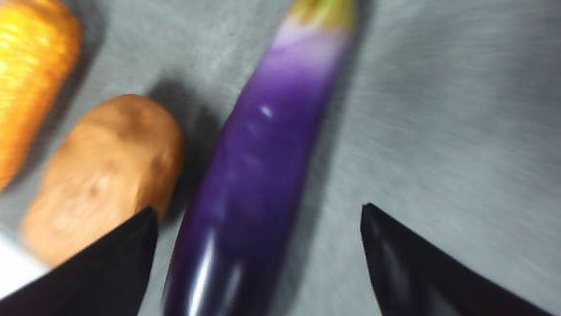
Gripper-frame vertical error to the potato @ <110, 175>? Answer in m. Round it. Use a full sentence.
For the arm to point straight at the potato @ <110, 175>, its up/down shift in the gripper's frame is 0.02 meters down.

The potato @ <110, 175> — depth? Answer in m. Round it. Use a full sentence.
From the look of it, the potato @ <110, 175> is 0.19 meters from the camera.

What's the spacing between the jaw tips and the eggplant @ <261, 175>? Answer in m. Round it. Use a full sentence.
Right now, the eggplant @ <261, 175> is 0.05 meters from the gripper tips.

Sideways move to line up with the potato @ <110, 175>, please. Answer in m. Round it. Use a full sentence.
The arm's lateral step to align the jaws with the potato @ <110, 175> is 0.07 meters to the left.

